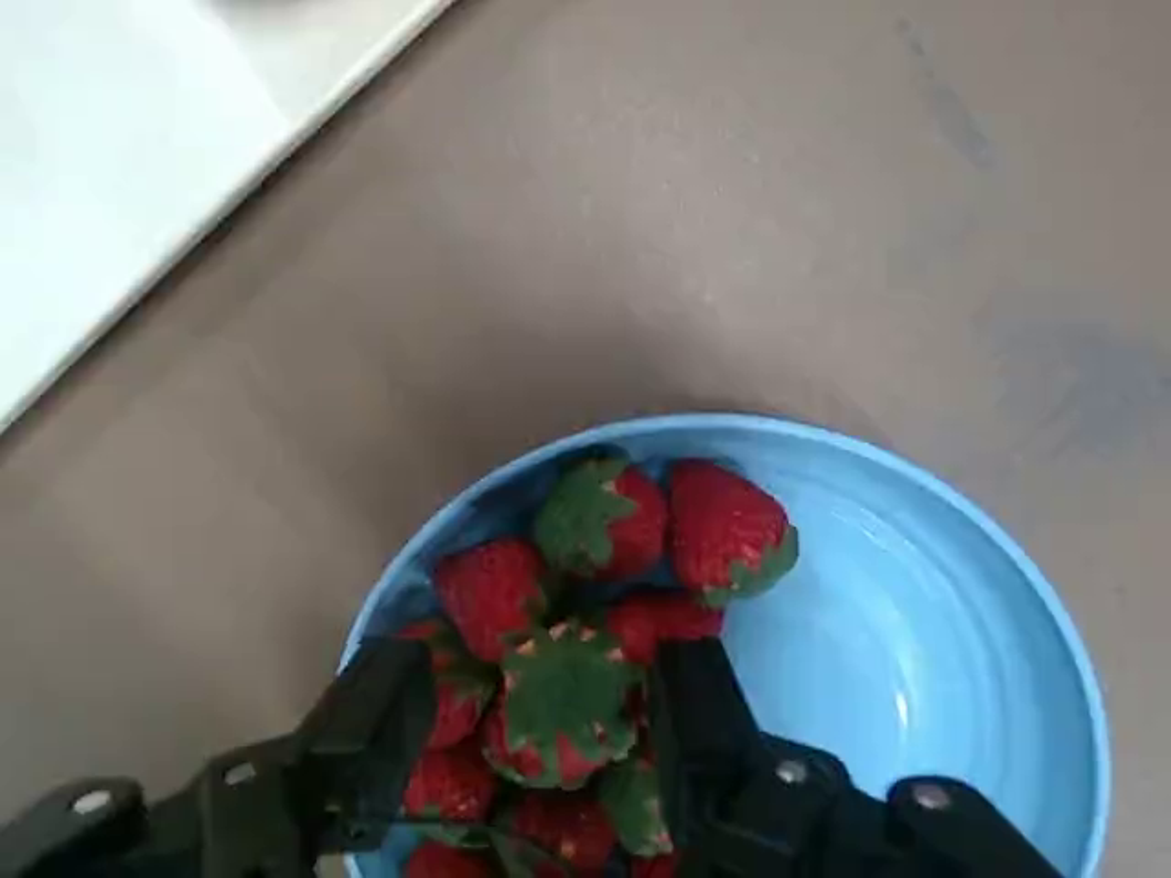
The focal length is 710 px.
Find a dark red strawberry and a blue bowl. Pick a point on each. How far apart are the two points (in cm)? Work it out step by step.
Dark red strawberry: at (734, 538), depth ≈ 16.5 cm
Blue bowl: at (917, 648), depth ≈ 19.2 cm
Offset across the image ≈ 6.5 cm
Depth offset = 19.2 − 16.5 = 2.7 cm
Distance = √(offset across the image² + depth offset²) = √(6.5² + 2.7²) = 7.0 cm
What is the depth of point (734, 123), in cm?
17.6
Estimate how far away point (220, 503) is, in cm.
20.3
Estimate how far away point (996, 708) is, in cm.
18.9
